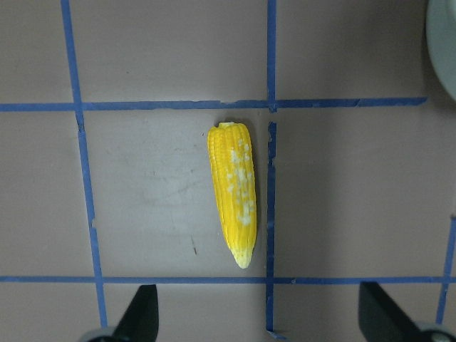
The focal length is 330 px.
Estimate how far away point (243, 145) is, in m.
0.374
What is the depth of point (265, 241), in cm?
43.5
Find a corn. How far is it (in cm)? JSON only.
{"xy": [229, 139], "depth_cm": 36.8}
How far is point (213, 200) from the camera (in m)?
0.421
